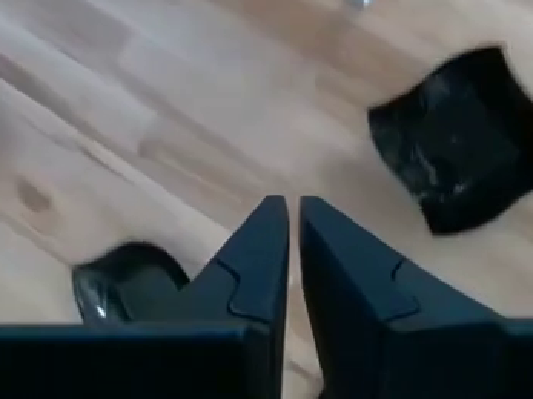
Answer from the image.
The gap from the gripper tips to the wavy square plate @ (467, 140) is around 204 millimeters.
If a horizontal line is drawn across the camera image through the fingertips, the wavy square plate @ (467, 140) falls above it.
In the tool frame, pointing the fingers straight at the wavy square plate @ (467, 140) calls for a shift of 111 millimeters right and 49 millimeters down.
